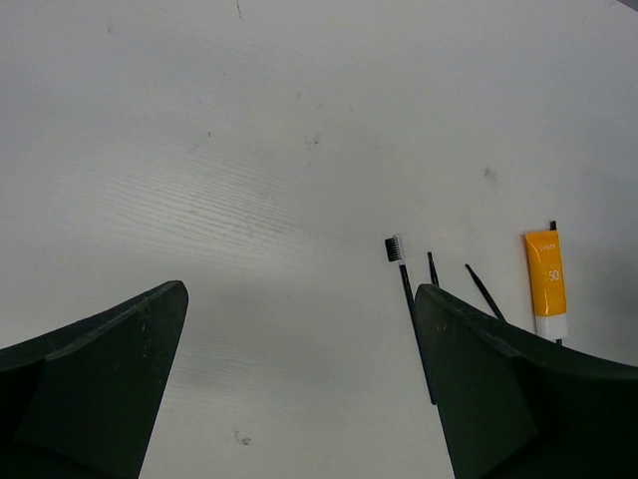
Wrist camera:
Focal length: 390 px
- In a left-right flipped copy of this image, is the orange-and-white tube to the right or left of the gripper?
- left
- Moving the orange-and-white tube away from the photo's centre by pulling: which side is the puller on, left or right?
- right
